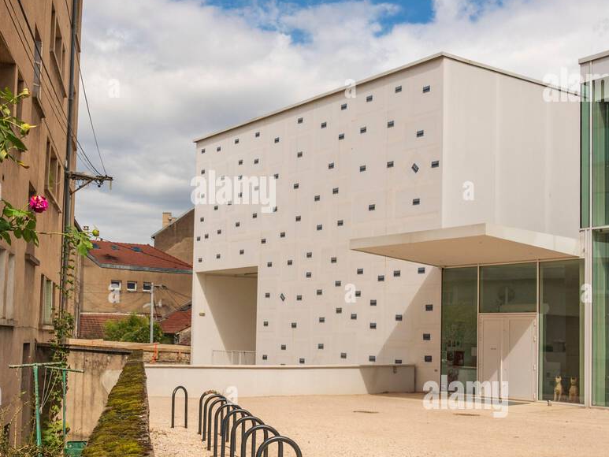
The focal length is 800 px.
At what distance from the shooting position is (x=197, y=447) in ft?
37.7

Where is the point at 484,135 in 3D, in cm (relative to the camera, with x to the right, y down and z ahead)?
(610, -319, 2812)

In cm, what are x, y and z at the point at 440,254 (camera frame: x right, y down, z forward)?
(394, 75, 2384)

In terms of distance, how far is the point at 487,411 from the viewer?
2044 centimetres

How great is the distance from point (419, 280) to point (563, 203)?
738cm

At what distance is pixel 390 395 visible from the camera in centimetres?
2464

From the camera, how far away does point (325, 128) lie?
33.1 metres

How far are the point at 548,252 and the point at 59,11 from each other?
14.4m

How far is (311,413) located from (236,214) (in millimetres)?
21527

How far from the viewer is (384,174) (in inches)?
1166

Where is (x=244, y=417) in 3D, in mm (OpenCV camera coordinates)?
(-671, 2106, 8938)

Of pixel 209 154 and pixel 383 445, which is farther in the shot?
pixel 209 154

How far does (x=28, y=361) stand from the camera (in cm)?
1644

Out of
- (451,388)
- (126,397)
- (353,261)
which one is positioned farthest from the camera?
(353,261)

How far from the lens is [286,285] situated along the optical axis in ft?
112

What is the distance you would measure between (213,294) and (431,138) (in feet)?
60.6

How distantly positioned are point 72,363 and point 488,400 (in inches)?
470

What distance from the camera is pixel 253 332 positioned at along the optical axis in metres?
44.3

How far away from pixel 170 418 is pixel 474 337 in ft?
42.3

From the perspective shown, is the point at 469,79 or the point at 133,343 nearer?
the point at 469,79

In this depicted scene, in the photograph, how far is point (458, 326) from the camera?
25.9 metres

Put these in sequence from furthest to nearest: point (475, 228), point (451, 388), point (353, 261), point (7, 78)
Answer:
point (353, 261) → point (451, 388) → point (475, 228) → point (7, 78)

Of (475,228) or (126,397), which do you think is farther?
(475,228)
